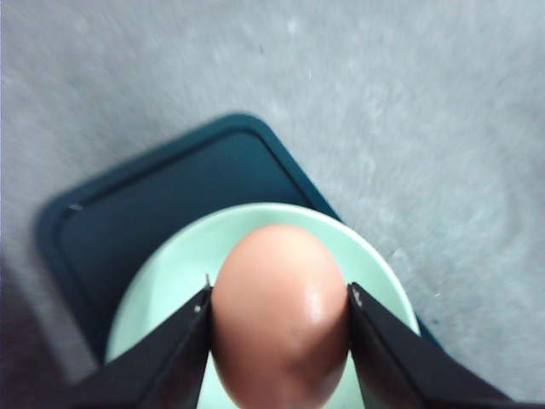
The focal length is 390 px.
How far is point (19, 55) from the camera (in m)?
0.28
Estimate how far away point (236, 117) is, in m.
0.28
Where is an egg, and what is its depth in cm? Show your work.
Location: (281, 296)
Edges: (212, 316), (347, 316)
Size in the image = 347 - 212 = 135 px
True size: about 3.8 cm
Distance = focal length * true size / size in the image = 390 * 3.8 / 135 = 11.0 cm
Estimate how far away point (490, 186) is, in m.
0.30
